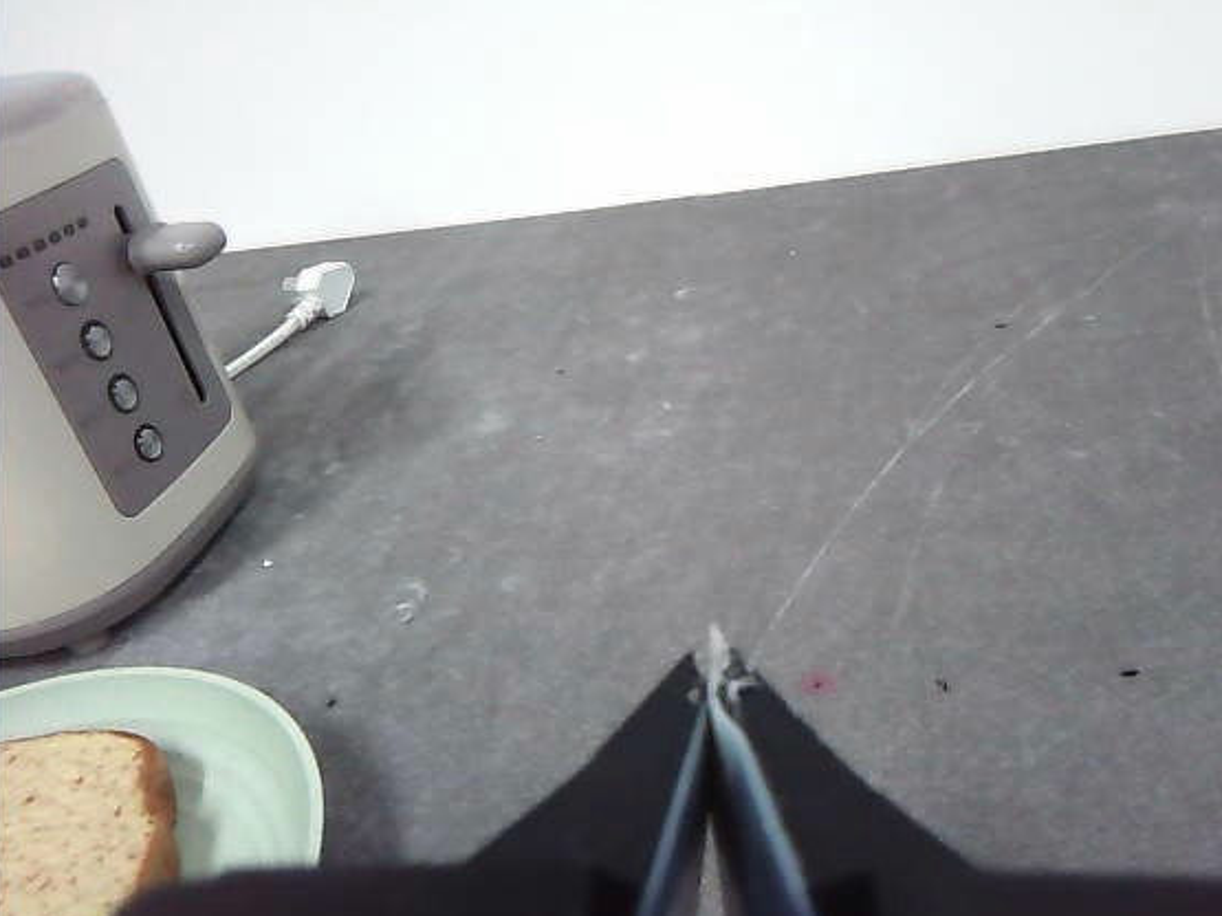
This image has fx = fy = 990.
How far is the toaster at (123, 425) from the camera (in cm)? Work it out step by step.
Physical size ≈ 17.8 cm
Endpoints: (123, 139), (123, 617)
Size in the image = 617 − 139 = 478 px
Depth = focal length × physical size / size in the image = 990 × 17.8 / 478 = 36.9 cm
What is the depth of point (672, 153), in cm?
75.9
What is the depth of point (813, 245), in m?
0.634
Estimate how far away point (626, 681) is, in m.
0.317
